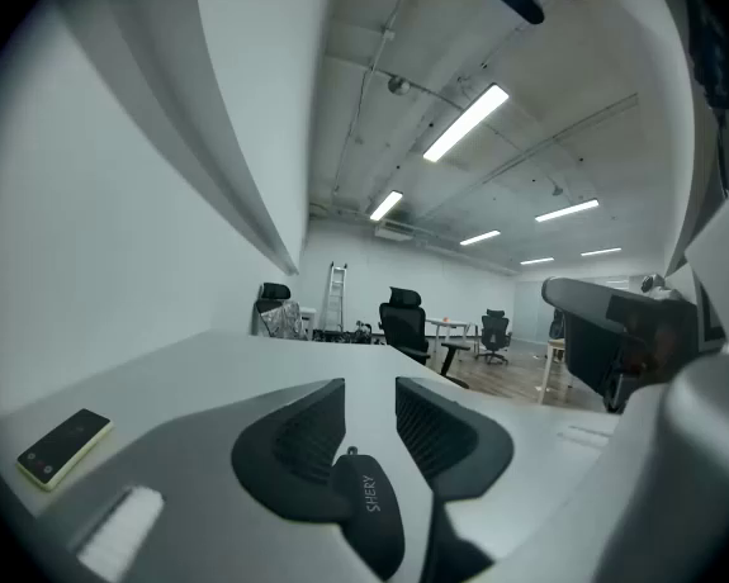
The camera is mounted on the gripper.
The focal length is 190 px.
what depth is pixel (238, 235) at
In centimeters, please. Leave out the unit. 112.3
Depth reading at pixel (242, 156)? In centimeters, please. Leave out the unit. 58.7
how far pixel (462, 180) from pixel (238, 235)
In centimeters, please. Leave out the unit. 381.5
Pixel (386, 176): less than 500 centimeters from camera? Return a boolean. true
